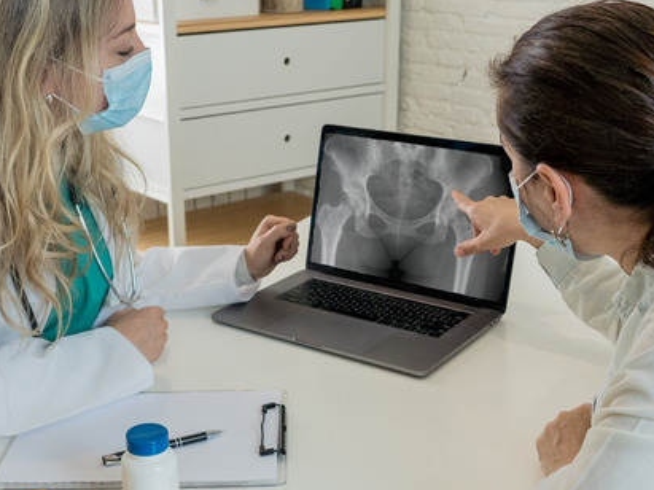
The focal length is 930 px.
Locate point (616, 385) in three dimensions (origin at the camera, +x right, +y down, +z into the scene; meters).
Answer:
(0.26, 0.13, 0.83)

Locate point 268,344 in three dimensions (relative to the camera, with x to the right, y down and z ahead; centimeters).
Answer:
(-8, 14, 135)

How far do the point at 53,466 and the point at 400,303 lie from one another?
61 cm

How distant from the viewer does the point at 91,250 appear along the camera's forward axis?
1334mm

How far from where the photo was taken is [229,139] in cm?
303

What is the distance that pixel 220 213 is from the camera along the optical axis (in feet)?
12.3

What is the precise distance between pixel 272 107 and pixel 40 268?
197 centimetres

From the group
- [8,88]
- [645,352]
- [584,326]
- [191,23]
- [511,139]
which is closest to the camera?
[645,352]

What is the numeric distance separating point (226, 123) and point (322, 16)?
52 centimetres

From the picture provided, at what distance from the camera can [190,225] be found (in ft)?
11.8

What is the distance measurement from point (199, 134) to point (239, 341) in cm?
168

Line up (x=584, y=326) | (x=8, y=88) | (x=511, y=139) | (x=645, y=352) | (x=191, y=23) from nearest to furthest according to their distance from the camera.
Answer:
(x=645, y=352) → (x=511, y=139) → (x=8, y=88) → (x=584, y=326) → (x=191, y=23)

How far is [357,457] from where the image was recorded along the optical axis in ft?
3.48

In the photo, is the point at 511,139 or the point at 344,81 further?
the point at 344,81

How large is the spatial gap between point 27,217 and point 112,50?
0.26 metres

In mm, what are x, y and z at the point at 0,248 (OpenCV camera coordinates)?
(-401, 5, 1155)

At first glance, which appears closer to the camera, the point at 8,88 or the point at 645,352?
the point at 645,352

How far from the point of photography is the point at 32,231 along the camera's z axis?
46.8 inches

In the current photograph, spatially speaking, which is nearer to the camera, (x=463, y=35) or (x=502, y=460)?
(x=502, y=460)

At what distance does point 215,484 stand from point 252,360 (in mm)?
314

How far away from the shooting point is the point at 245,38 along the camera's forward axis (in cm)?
296

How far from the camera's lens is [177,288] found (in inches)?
57.9

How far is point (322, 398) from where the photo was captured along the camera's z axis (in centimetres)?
119
